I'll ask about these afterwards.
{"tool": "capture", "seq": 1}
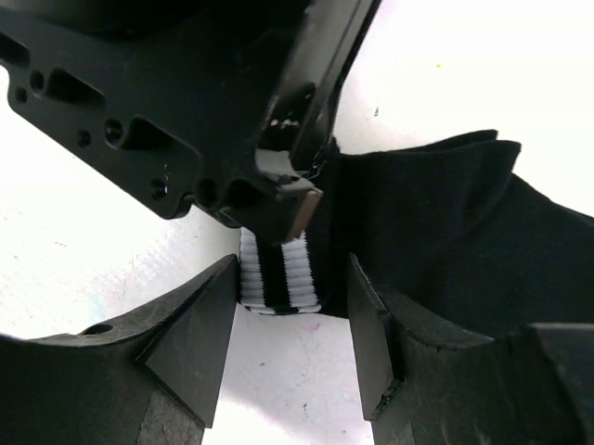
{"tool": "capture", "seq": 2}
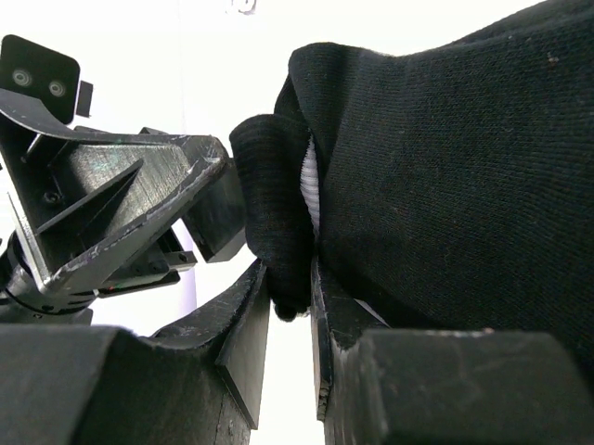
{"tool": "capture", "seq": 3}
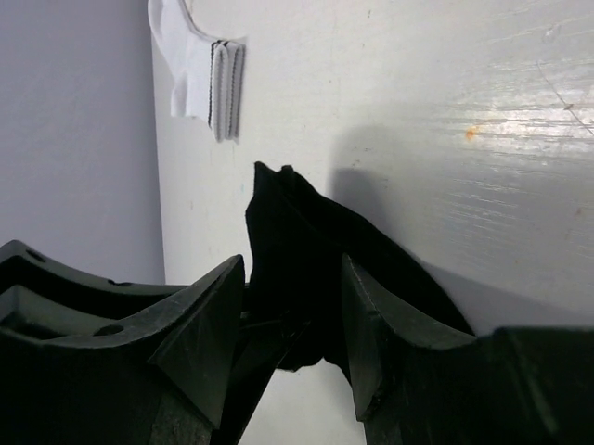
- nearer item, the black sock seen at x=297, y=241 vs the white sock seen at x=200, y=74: black sock
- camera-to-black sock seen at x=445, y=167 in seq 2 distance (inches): 4
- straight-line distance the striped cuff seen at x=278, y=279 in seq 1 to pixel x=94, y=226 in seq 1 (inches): 3
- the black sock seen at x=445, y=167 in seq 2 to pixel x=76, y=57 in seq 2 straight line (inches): 24
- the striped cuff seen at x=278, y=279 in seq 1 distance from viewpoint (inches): 6
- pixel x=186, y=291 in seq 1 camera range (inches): 4
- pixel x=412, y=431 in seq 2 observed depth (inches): 1
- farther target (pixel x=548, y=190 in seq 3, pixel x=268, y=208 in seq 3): pixel x=268, y=208 in seq 3
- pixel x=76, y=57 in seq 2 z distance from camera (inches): 21
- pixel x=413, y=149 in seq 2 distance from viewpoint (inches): 4
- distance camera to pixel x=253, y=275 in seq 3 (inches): 7
